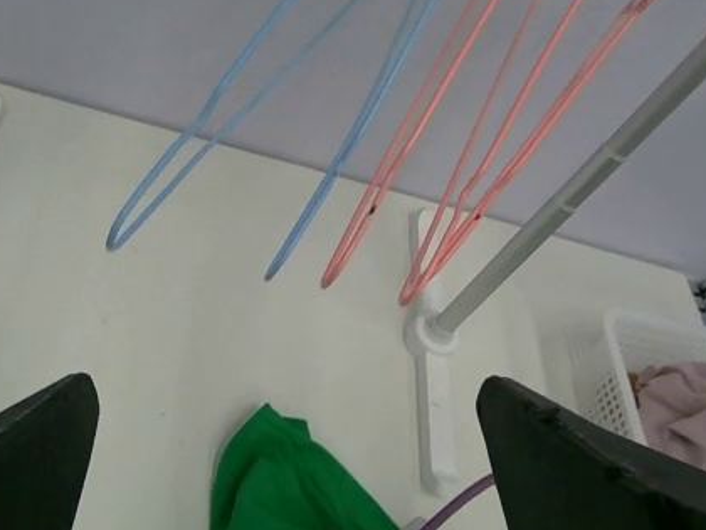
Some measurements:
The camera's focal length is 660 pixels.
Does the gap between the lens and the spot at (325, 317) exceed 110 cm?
No.
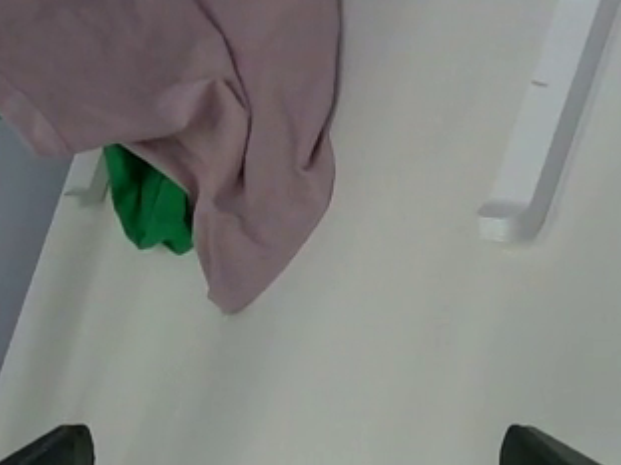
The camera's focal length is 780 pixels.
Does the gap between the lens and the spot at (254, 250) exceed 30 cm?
Yes.
